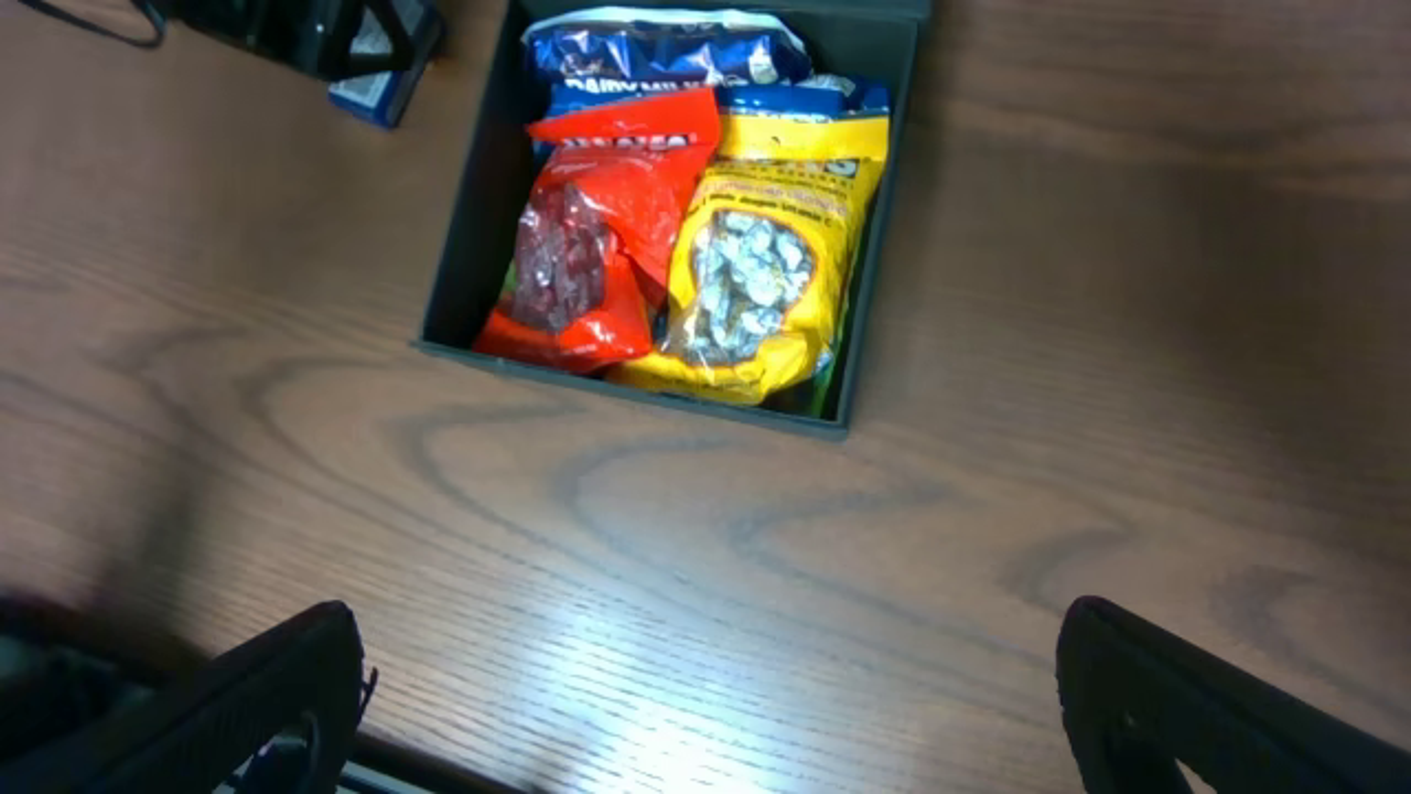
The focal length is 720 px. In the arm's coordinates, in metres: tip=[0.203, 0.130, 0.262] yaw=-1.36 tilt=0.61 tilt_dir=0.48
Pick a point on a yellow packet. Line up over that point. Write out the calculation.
Yellow packet: at (777, 217)
Spot straight below the gripper: (799, 547)
Gap right in the image ≈ -0.005 m
Gap up in the image ≈ 0.148 m
Image right, in the arm's axes = (cos(yaw), sin(yaw)) = (cos(-1.36), sin(-1.36)) = (0.209, -0.978)
Image up, in the arm's axes = (-sin(yaw), cos(yaw)) = (0.978, 0.209)
Move = gap right · image right + gap up · image up = -0.005 · (0.209, -0.978) + 0.148 · (0.978, 0.209) = (0.144, 0.036) m
Goal = tip + move = (0.203, 0.130) + (0.144, 0.036) = (0.347, 0.166) m
Distance to move = √(0.144² + 0.036²) = 0.148 m
Lined up before moving (within 0.02 m)? 0.148 ≥ 0.02, so no
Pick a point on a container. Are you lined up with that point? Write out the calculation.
Container: at (860, 36)
Spot straight below the gripper: (799, 547)
Gap right in the image ≈ 0.034 m
Gap up in the image ≈ 0.227 m
Image right, in the arm's axes = (cos(yaw), sin(yaw)) = (cos(-1.36), sin(-1.36)) = (0.209, -0.978)
Image up, in the arm's axes = (-sin(yaw), cos(yaw)) = (0.978, 0.209)
Move = gap right · image right + gap up · image up = 0.034 · (0.209, -0.978) + 0.227 · (0.978, 0.209) = (0.229, 0.014) m
Goal = tip + move = (0.203, 0.130) + (0.229, 0.014) = (0.432, 0.144) m
Distance to move = √(0.229² + 0.014²) = 0.229 m
Lined up (within 0.02 m)? 0.229 ≥ 0.02, so no
